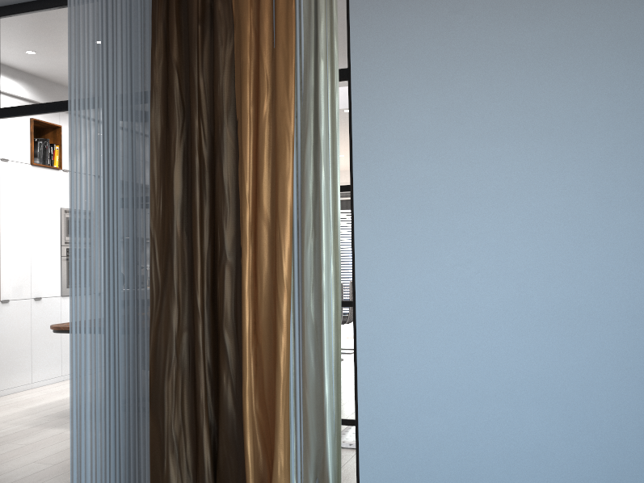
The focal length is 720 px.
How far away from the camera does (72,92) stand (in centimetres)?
335

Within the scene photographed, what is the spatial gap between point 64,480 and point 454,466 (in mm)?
2592

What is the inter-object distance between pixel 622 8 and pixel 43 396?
6328 millimetres

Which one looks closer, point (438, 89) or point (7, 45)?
point (438, 89)

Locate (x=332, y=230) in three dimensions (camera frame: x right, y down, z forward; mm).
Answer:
(42, -45, 2929)

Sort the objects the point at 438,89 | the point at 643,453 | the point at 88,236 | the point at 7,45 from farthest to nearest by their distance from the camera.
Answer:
the point at 7,45, the point at 88,236, the point at 438,89, the point at 643,453

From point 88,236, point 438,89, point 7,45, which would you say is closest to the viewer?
point 438,89

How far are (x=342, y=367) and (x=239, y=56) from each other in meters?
1.44

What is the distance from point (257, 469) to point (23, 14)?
105 inches

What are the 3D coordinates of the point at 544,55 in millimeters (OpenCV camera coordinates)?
(840, -705, 2744)

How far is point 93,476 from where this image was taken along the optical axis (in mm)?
3256

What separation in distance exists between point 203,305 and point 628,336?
1649mm

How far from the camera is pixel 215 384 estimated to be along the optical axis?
120 inches

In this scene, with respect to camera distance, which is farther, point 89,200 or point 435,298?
point 89,200

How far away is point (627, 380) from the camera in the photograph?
8.63 ft

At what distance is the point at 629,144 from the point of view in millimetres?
2648

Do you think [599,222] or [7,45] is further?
[7,45]

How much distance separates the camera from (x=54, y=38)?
3.71 meters

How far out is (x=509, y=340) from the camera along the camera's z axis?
109 inches

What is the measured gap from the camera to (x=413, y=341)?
287 centimetres

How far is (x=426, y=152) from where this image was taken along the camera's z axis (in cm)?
287

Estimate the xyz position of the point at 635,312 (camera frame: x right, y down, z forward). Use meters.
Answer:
(1.13, 0.25, 2.63)

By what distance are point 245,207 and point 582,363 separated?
143 centimetres
